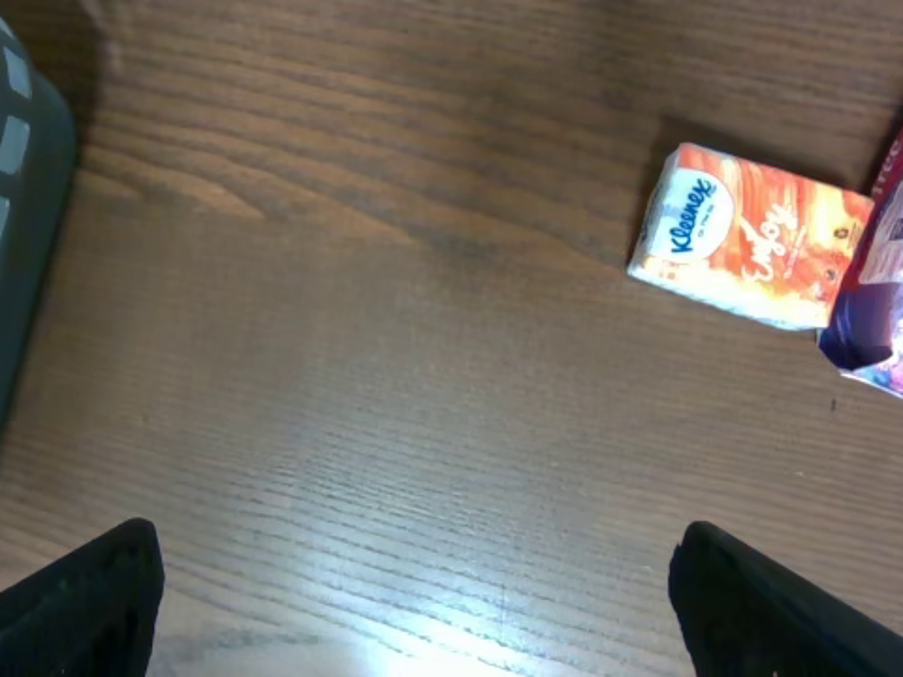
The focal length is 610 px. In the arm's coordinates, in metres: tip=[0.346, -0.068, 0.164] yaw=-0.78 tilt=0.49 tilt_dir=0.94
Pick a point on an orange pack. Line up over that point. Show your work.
Orange pack: pixel (749, 237)
Where the gripper would land: (441, 427)
Gap right in the picture ≈ 0.117 m
Gap up in the picture ≈ 0.078 m
Picture right, in the arm's axes = (cos(yaw), sin(yaw)) = (cos(-0.78), sin(-0.78)) = (0.711, -0.703)
Picture up, in the arm's axes = (-sin(yaw), cos(yaw)) = (0.703, 0.711)
Move = gap right · picture right + gap up · picture up = 0.117 · (0.711, -0.703) + 0.078 · (0.703, 0.711) = (0.138, -0.027) m
Goal = tip + move = (0.346, -0.068) + (0.138, -0.027) = (0.484, -0.095) m
Distance to move = √(0.138² + (-0.027)²) = 0.141 m
Lined up to begin with (within 0.02 m)? 0.141 ≥ 0.02, so no
